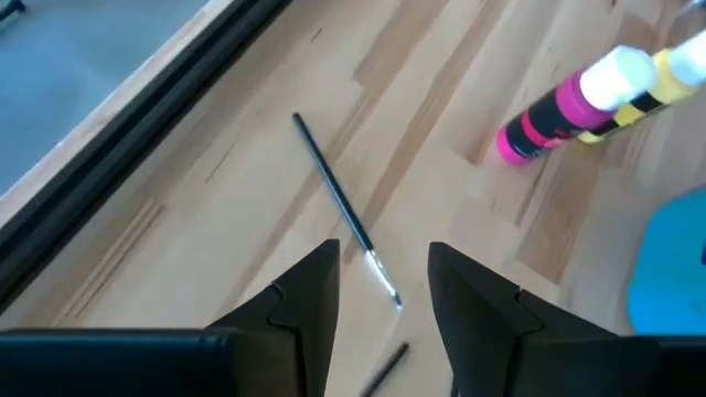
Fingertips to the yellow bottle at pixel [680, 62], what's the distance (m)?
0.231 m
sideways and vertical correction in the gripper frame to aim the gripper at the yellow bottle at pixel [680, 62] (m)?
right 0.182 m, up 0.061 m
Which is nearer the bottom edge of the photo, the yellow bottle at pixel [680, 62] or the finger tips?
the finger tips
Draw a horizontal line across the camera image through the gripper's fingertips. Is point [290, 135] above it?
yes
